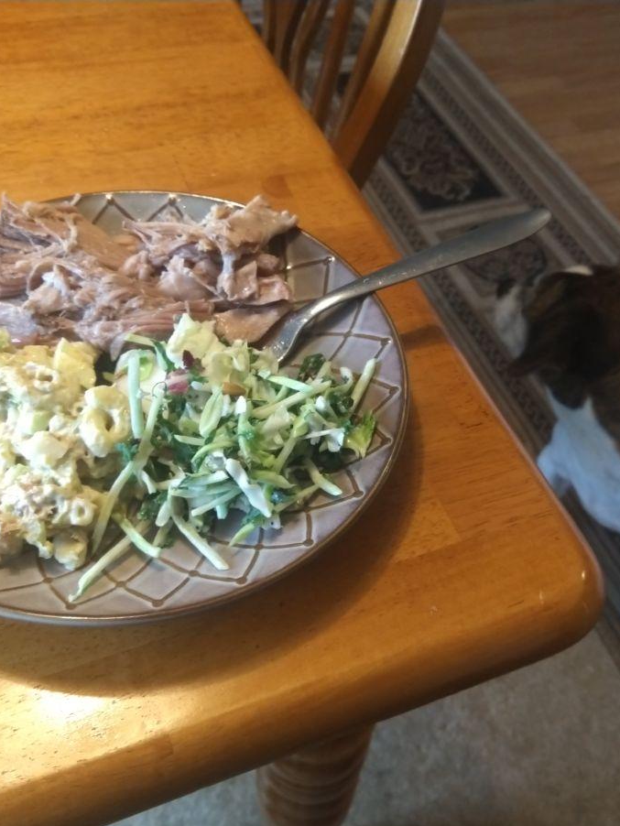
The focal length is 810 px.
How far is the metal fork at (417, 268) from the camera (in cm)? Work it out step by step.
Opposite edges: (263, 349), (542, 208)
Actual size ≈ 24.4 cm
Size in pixels = sqrt((542 - 263)^2 + (349 - 208)^2) = 313 px
Distance from the camera = focal length * actual size / size in pixels = 810 * 24.4 / 313 = 63.1 cm
